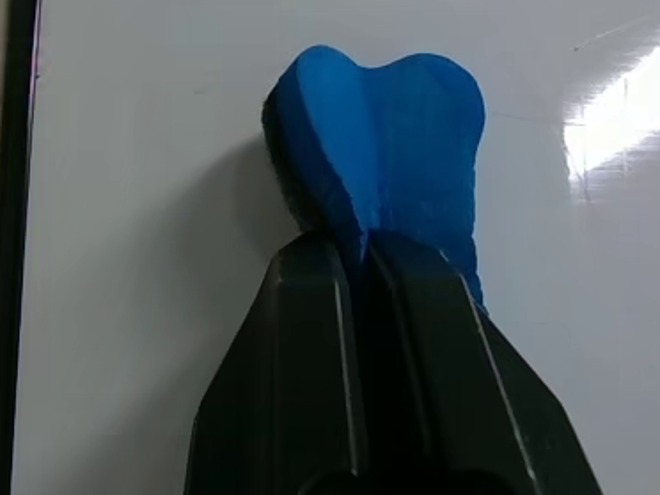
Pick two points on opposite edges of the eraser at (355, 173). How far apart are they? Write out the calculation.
True size: about 3.0 cm
Edges: (278, 172), (475, 176)
Apparent size = sqrt((475 - 278)^2 + (176 - 172)^2) = 197 px
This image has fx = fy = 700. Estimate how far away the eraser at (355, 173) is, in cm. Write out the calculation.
Depth = focal length * true size / apparent size = 700 * 3.0 / 197 = 10.7 cm
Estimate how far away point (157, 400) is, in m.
0.104
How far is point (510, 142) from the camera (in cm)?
12.4
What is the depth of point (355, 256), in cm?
9.3
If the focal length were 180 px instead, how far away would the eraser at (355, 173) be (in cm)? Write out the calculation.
Depth = focal length * true size / apparent size = 180 * 3.0 / 197 = 2.7 cm
